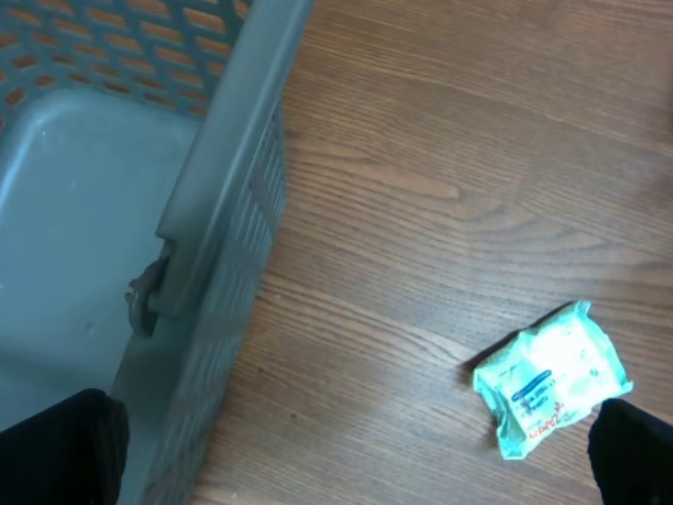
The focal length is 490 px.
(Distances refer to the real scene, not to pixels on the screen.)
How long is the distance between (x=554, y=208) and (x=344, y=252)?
179 millimetres

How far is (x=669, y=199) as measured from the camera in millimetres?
403

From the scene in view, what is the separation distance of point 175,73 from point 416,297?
0.245m

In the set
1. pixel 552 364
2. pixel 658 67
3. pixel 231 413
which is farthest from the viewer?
pixel 658 67

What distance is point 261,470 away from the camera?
0.382m

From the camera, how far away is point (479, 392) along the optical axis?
1.218ft

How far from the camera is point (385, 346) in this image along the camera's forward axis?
0.393 metres

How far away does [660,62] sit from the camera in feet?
1.388

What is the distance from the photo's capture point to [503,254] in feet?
1.317

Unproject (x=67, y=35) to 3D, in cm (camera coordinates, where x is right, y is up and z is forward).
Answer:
(-17.9, 14.5, 33.1)

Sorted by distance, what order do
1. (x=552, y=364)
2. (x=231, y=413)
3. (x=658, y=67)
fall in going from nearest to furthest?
(x=552, y=364), (x=231, y=413), (x=658, y=67)

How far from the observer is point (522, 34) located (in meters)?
0.433

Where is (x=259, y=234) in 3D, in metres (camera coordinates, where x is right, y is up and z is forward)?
(-0.050, 0.012, 0.325)

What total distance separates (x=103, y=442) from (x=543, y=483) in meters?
0.373

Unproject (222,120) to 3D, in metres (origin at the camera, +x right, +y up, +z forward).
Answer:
(-0.037, 0.043, 0.160)

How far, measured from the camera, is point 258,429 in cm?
38.7

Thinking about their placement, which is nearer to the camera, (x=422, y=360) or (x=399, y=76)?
(x=422, y=360)

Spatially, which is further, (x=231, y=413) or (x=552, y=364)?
(x=231, y=413)

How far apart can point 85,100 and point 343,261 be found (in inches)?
9.84

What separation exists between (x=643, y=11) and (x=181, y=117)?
1.382 ft

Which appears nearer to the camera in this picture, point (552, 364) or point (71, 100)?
point (552, 364)

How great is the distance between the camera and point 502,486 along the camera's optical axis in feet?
1.225

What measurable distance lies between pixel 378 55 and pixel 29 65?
27.6 centimetres
